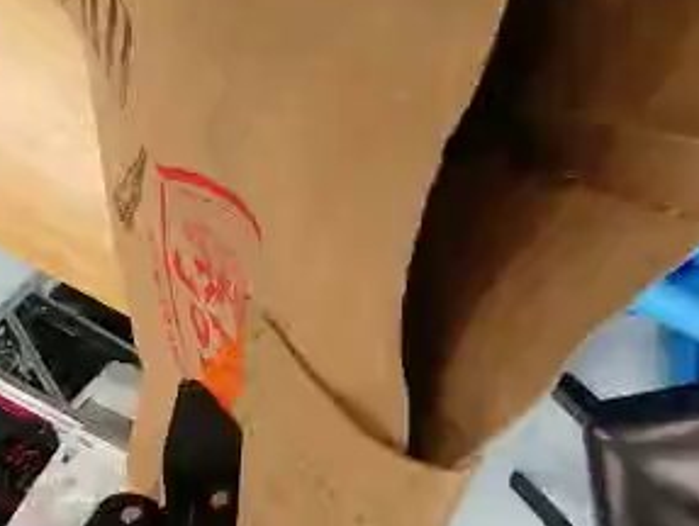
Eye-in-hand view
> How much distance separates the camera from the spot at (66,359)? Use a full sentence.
The estimated depth of the spot at (66,359) from the camera is 82.9 centimetres.
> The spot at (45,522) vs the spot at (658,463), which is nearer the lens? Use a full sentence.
Of the spot at (45,522) and the spot at (658,463), the camera is closer to the spot at (45,522).
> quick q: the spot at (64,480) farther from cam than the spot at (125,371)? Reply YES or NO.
NO
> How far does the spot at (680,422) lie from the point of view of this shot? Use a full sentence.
The camera sees the spot at (680,422) at a depth of 98.3 centimetres.
